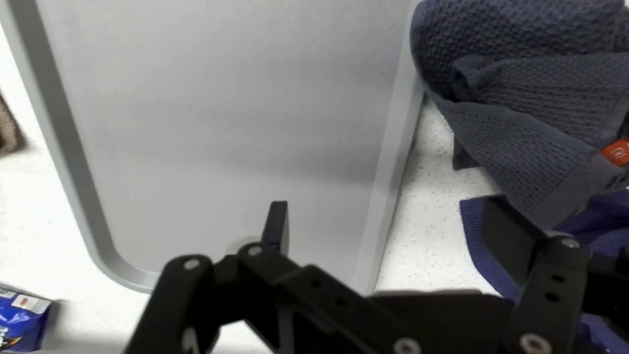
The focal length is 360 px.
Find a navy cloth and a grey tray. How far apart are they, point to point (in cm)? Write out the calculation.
Navy cloth: pixel (472, 230), depth ≈ 34.1 cm
Grey tray: pixel (236, 122), depth ≈ 29.9 cm
Gap in the image plane ≈ 23.6 cm
Depth gap = 34.1 − 29.9 = 4.2 cm
Distance = √(gap in the image plane² + depth gap²) = √(23.6² + 4.2²) = 24.0 cm
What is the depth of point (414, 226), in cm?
34.9
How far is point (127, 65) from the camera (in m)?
0.280
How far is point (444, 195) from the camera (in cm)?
32.6
